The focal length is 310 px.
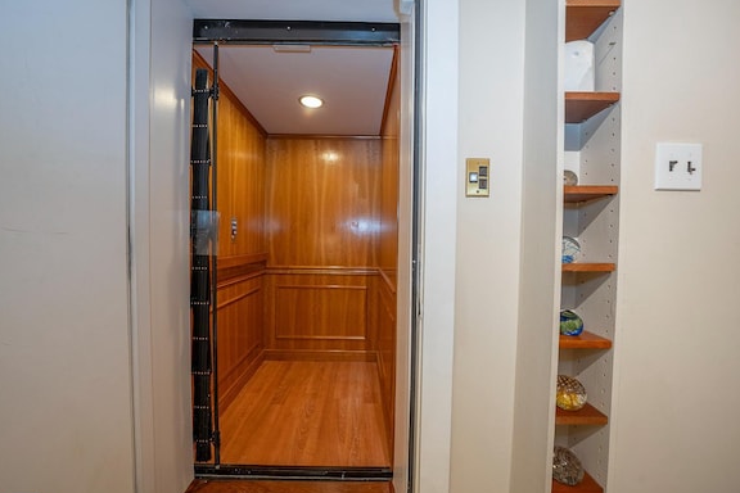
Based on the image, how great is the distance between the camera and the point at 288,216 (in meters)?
3.18

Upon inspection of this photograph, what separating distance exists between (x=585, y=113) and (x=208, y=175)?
157 cm

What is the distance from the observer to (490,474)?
0.99 meters

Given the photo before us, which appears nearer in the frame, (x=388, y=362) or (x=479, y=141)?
(x=479, y=141)

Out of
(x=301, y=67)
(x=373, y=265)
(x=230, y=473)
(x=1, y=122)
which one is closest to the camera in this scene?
(x=1, y=122)

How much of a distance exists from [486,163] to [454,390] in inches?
28.8

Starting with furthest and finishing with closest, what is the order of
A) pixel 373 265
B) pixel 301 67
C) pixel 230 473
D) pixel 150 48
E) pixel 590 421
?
pixel 373 265 > pixel 301 67 > pixel 230 473 > pixel 150 48 > pixel 590 421

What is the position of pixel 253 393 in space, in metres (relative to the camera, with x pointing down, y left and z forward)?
(1.18, 0.94, 2.41)

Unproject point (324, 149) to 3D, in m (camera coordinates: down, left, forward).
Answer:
(-1.00, 0.48, 3.18)

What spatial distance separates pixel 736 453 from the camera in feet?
3.01

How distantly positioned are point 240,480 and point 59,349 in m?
1.19

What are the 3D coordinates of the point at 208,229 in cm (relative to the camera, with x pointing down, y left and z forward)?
(-9, 82, 153)

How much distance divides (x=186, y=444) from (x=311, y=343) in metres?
1.72

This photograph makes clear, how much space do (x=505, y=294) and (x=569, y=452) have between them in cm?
53

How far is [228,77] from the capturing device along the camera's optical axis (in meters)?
2.02

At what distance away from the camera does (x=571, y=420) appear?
879 millimetres

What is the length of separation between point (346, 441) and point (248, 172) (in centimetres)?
218

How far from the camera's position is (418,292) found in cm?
95

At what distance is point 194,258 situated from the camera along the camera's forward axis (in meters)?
1.49

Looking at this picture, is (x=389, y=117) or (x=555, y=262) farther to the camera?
(x=389, y=117)

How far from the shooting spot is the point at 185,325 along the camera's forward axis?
144 cm

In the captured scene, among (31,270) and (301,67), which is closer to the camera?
(31,270)

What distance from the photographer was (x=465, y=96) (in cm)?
98
